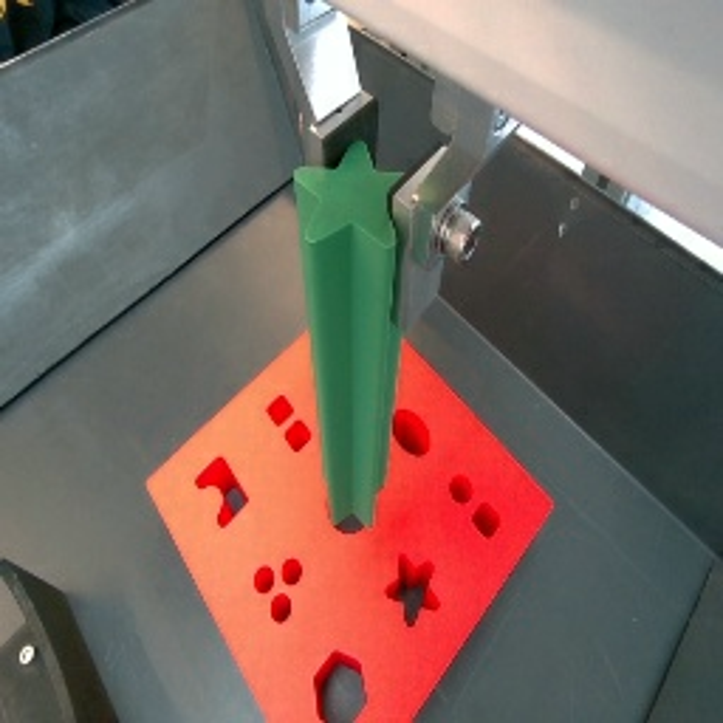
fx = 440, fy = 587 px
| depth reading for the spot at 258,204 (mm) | 556 |
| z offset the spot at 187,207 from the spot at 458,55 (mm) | 437 |
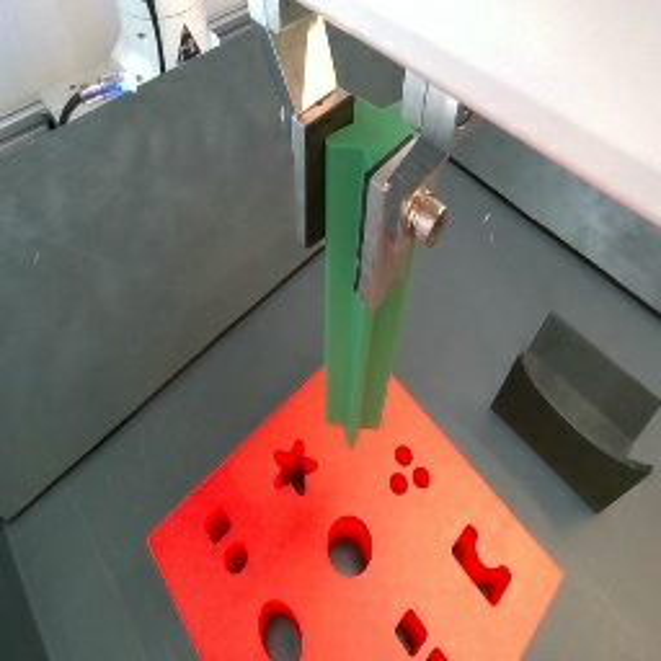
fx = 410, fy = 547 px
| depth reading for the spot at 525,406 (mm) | 385 |
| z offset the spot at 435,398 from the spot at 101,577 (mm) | 85 |
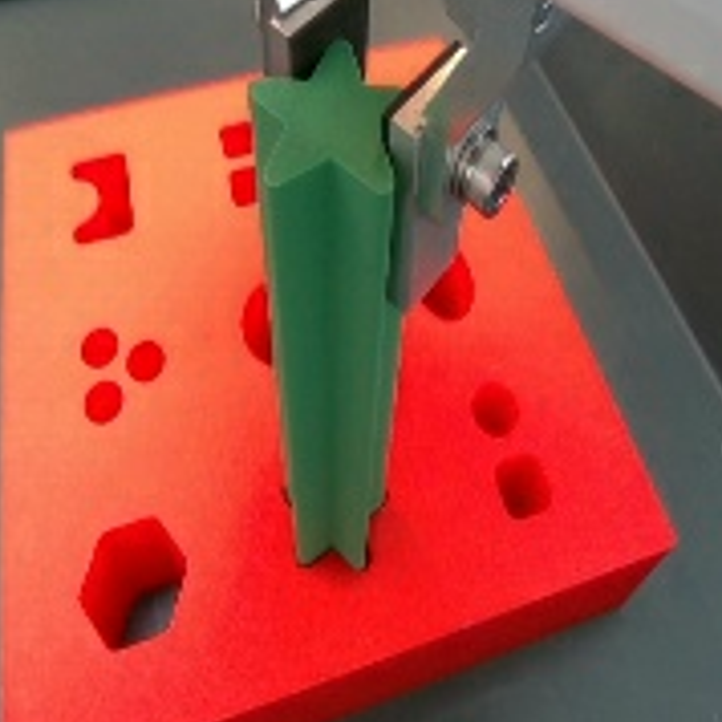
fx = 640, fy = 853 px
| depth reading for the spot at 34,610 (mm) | 200 |
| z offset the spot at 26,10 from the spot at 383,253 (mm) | 293 |
